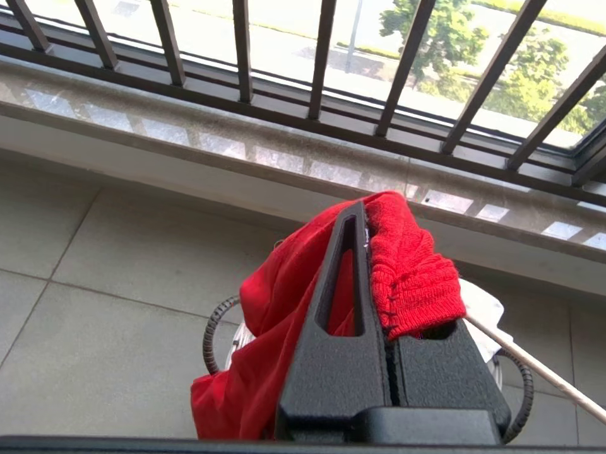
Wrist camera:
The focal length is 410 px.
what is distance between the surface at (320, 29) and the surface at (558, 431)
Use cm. 94.1 cm
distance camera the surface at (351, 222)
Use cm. Maybe 13.3 cm.
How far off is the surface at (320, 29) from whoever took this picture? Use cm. About 59.5 cm from the camera.
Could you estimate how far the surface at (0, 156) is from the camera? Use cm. Roughly 102.9 cm from the viewpoint.
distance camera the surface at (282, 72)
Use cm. Somewhere near 78.6 cm.
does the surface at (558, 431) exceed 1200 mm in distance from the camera No.
